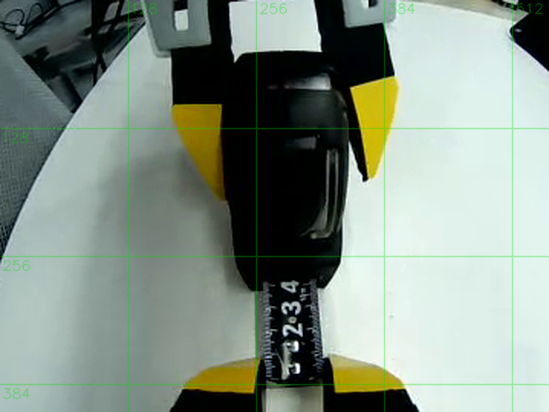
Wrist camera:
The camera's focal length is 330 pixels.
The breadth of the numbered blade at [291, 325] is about 2.2 cm.
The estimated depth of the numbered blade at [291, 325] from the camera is 12.4 cm.
